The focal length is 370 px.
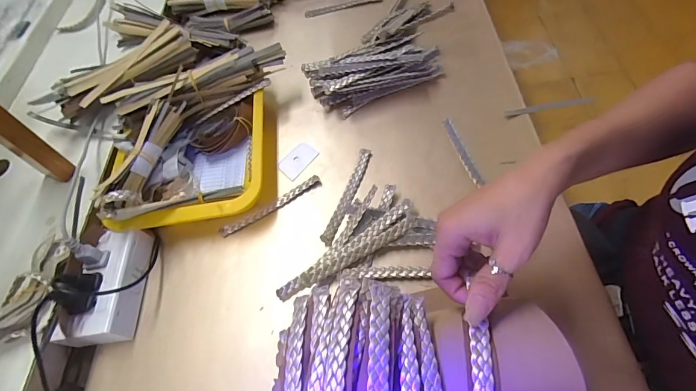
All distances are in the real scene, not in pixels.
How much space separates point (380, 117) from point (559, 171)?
0.904ft

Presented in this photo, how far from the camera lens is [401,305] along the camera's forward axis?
0.854ft

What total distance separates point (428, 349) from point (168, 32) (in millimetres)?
566

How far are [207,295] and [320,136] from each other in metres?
0.239

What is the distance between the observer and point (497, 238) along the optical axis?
26.4 cm

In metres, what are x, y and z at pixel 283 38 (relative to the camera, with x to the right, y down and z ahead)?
(-0.112, -0.274, 0.645)

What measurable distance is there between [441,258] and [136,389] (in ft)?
1.109

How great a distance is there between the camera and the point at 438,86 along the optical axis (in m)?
0.516

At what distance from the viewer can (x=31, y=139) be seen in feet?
1.399

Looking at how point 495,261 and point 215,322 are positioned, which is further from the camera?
point 215,322

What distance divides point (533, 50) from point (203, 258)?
137.2cm

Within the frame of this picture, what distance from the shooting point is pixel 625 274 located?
337 mm

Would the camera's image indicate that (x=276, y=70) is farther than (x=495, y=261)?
Yes

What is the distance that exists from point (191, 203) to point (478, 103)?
0.386 metres

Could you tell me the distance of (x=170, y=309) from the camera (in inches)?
16.14

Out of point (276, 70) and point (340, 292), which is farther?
point (276, 70)

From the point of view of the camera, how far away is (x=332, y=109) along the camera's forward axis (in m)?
0.521

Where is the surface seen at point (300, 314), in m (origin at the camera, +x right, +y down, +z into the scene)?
(-0.035, 0.086, 0.267)

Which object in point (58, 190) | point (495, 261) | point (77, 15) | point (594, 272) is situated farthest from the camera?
point (77, 15)

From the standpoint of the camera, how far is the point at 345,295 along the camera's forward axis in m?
0.259

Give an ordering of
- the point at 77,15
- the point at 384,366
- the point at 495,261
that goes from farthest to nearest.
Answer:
the point at 77,15 → the point at 495,261 → the point at 384,366

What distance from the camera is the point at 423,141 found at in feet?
1.577

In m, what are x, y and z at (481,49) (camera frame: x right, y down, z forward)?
(0.195, -0.214, 0.540)
